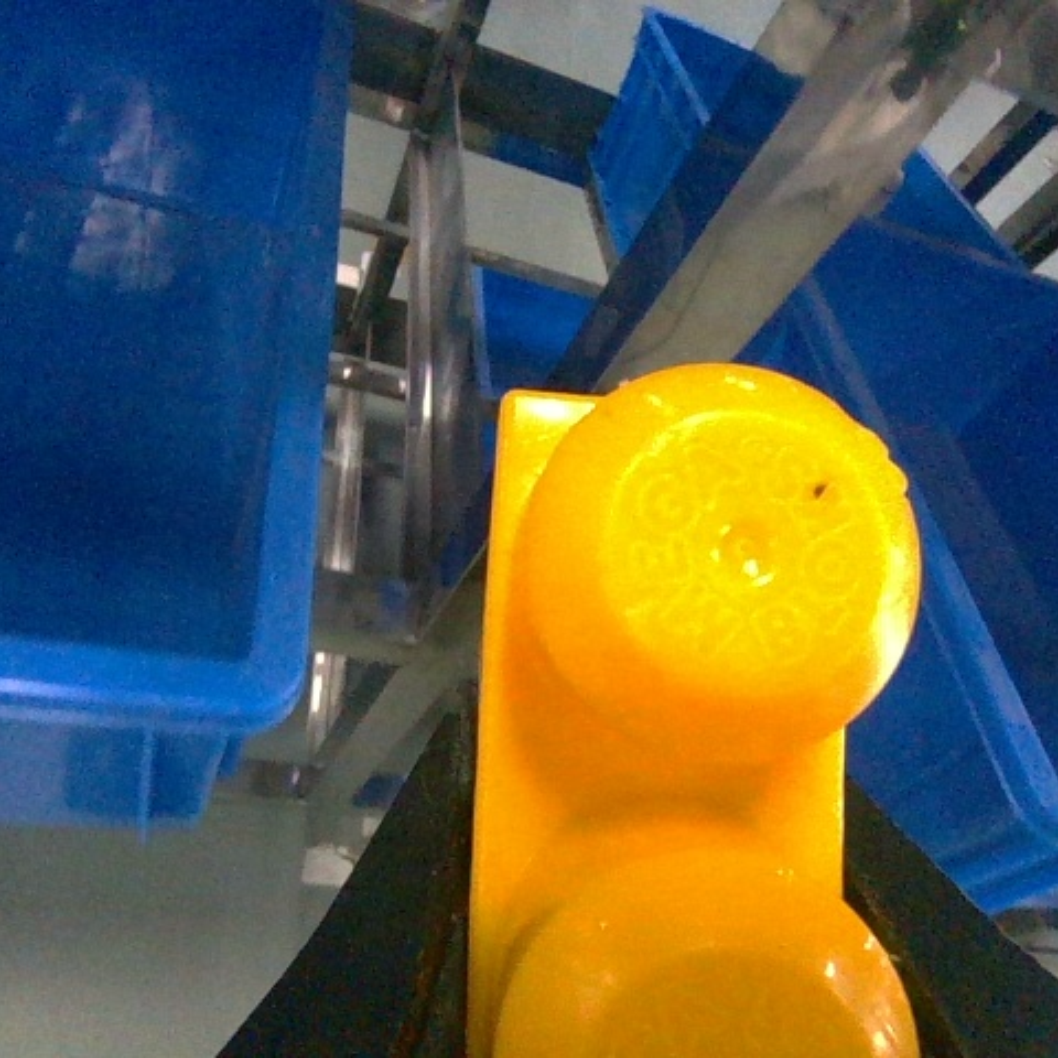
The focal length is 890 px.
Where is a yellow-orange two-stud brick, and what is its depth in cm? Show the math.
Pixel: (686, 728)
Opposite edges: (480, 710), (861, 712)
Size in pixels = √((861 − 480)² + (712 − 710)²) = 381 px
Real size ≈ 2.9 cm
Depth = focal length × real size ÷ size in pixels = 890 × 2.9 ÷ 381 = 6.8 cm
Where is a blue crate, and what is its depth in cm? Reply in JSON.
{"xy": [49, 375], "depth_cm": 50.3}
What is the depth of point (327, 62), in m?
0.482
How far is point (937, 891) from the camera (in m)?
0.068
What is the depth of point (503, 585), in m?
0.074
